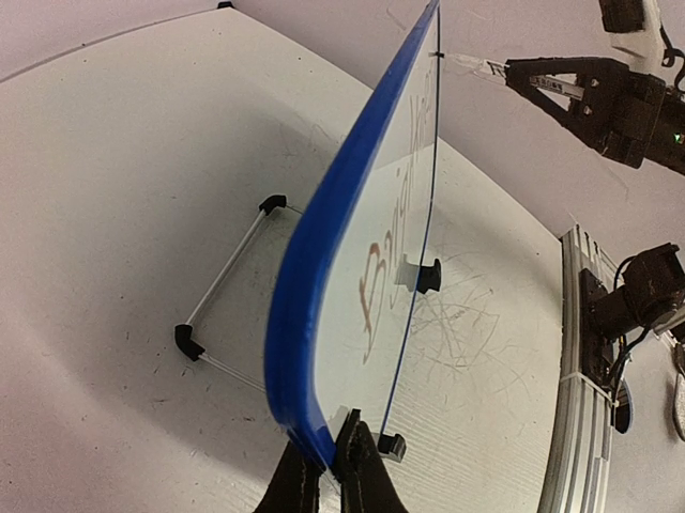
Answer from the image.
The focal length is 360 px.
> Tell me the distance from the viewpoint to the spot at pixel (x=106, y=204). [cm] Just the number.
24.8
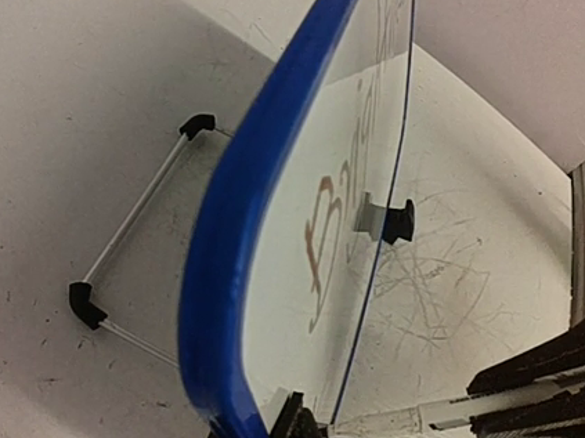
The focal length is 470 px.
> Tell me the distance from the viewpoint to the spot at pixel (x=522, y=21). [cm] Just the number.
47.1
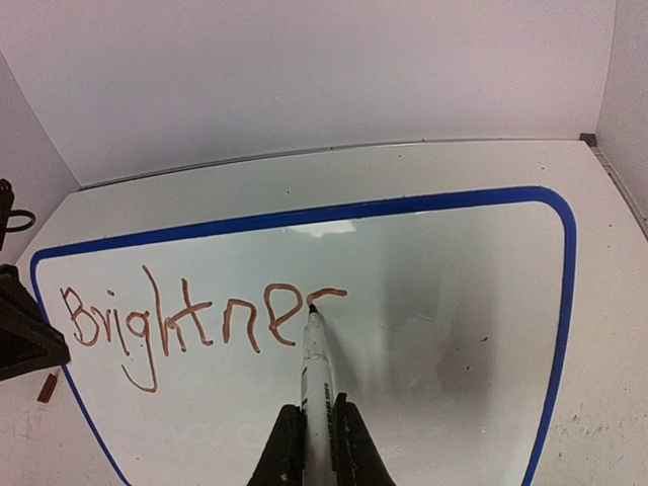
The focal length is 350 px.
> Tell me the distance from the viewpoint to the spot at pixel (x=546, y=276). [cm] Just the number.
12.5
